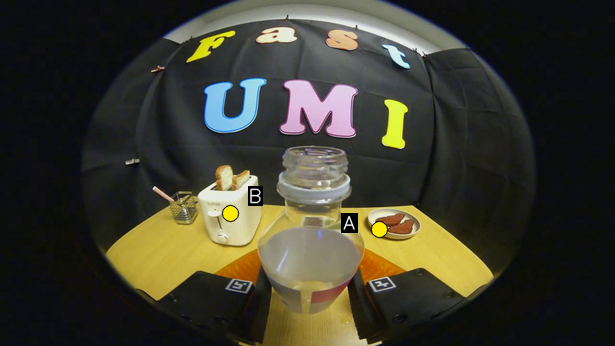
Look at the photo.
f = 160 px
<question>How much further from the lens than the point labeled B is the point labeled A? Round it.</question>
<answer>0.12 m.</answer>
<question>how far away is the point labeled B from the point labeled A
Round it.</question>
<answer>0.42 m.</answer>
